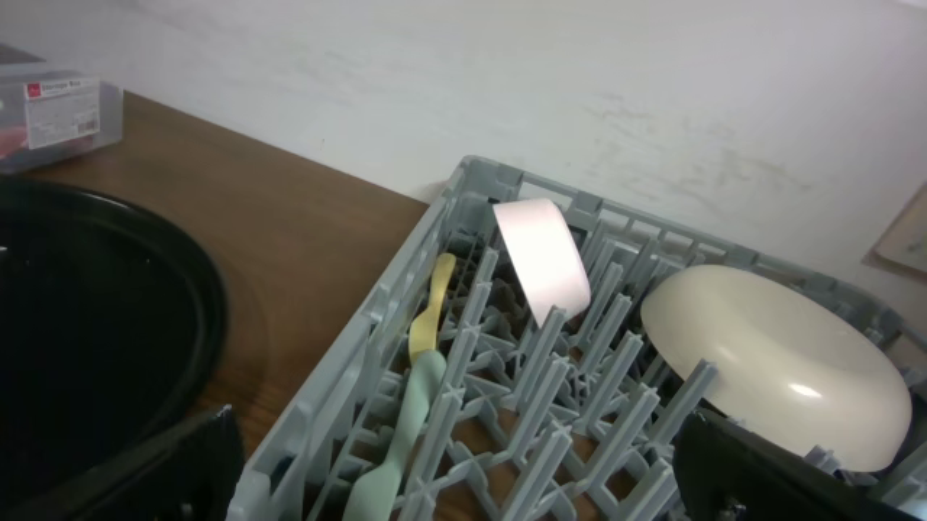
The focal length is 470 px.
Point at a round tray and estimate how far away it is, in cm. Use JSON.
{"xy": [113, 295], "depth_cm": 33.5}
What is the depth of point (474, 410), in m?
0.315
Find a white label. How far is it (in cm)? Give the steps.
Position in the image: (63, 100)
Edge pixels: (61, 80), (65, 141)
Apparent span = √((65 - 61)² + (141 - 80)²) = 61 px
Actual span ≈ 5.8 cm
Distance from the camera = focal length × actual span / apparent span = 470 × 5.8 / 61 = 44.7 cm
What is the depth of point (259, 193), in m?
0.538
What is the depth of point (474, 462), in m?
0.270
